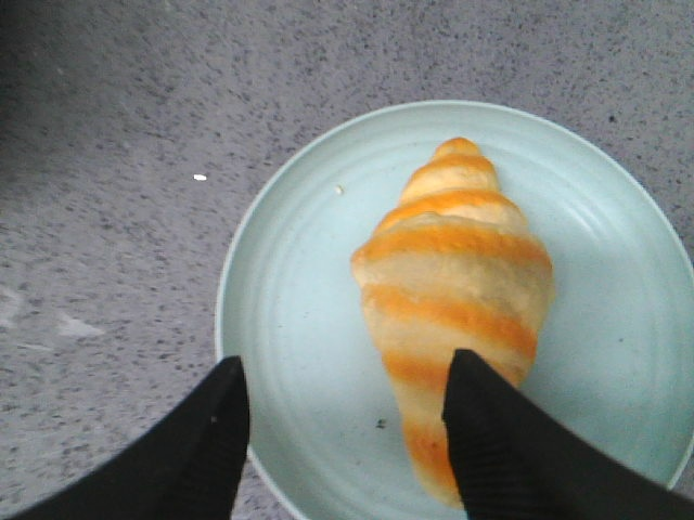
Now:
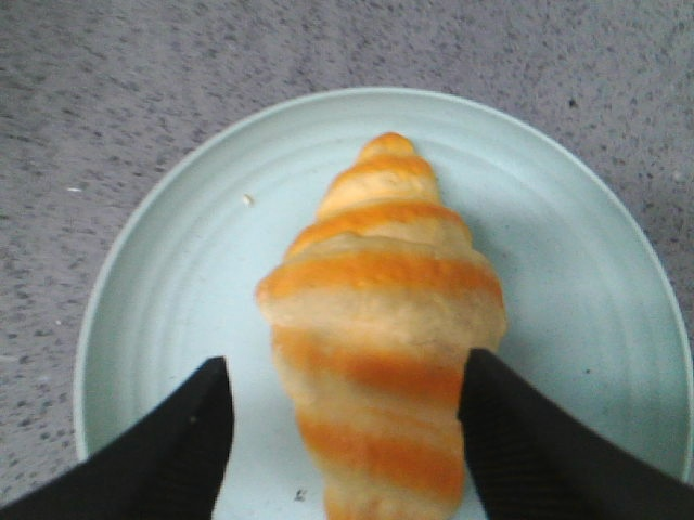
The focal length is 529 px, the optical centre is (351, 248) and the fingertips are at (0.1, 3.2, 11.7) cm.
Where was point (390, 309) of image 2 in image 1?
[465, 269]
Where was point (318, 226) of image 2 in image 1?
[403, 208]
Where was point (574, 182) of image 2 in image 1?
[613, 183]
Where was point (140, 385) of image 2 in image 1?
[257, 329]
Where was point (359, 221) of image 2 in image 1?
[438, 204]
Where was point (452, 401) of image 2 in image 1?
[513, 344]
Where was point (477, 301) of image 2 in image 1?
[533, 269]
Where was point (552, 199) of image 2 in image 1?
[594, 197]
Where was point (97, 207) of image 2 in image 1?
[218, 192]
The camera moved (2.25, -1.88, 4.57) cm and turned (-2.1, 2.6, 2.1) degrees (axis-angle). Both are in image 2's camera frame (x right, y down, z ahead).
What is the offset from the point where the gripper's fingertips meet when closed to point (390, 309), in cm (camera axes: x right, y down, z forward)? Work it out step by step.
Same point in image 1: (465, 269)
Lens distortion: small
Without the rotation = (465, 269) rotated by (2.1, -2.6, -2.1) degrees = (440, 246)
Parallax in y = 246 - 309 = -63 px
Pixels from centre = 246 - 248 = -2 px
Depth = (focal length * move down - pixels from centre * move ahead) / parallax = (529 * (-1.88) - (-2) * 4.57) / (-63) = (-994.52 - (-9.14)) / (-63) = -985.38 / (-63) = 15.6 cm
Right of the camera = (x - centre x) * depth / focal length = (390 - 351) * 15.6 / 529 = 1.2 cm
Down from the camera = (y - centre y) * depth / focal length = (309 - 248) * 15.6 / 529 = 1.8 cm
Offset = (right, down, depth) - fingertips = (1.2, 1.8, 15.6) - (0.1, 3.2, 11.7) = (1.1, -1.4, 3.9) cm
Would the fingertips close on that exact spot? no
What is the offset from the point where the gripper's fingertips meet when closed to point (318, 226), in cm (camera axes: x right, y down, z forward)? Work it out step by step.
Same point in image 1: (403, 208)
Lens distortion: small
Without the rotation = (403, 208) rotated by (2.1, -2.6, -2.1) degrees = (377, 187)
Parallax in x = 377 - 318 = 59 px
Pixels from centre = 377 - 351 = 26 px
Depth = (focal length * move right - pixels from centre * move ahead) / parallax = (529 * 2.25 - 26 * 4.57) / 59 = (1190.25 - 118.82) / 59 = 1071.43 / 59 = 18.2 cm
Right of the camera = (x - centre x) * depth / focal length = (318 - 351) * 18.2 / 529 = -1.1 cm
Down from the camera = (y - centre y) * depth / focal length = (226 - 248) * 18.2 / 529 = -0.8 cm
Offset = (right, down, depth) - fingertips = (-1.1, -0.8, 18.2) - (0.1, 3.2, 11.7) = (-1.2, -4.0, 6.5) cm
Would the fingertips close on that exact spot? no
